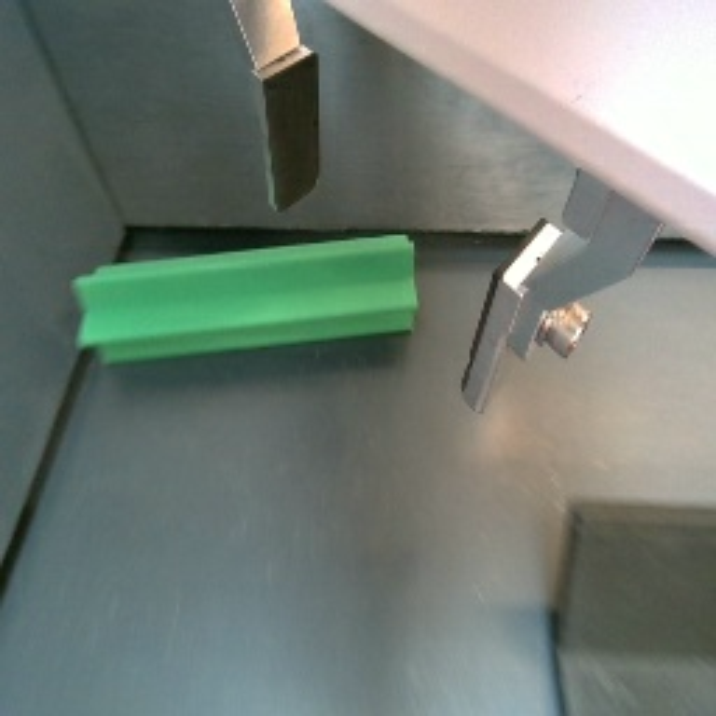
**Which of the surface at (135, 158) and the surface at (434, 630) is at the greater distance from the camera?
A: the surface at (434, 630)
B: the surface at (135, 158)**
B

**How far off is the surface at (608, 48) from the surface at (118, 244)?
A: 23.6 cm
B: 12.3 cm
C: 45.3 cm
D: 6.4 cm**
A

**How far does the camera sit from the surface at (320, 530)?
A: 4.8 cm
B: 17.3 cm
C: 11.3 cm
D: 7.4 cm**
B

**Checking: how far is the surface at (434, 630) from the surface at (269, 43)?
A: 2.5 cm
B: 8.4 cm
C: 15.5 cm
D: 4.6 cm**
C

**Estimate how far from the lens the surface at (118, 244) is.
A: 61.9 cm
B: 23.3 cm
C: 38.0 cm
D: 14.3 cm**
B

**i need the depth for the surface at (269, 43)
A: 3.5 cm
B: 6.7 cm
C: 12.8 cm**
C

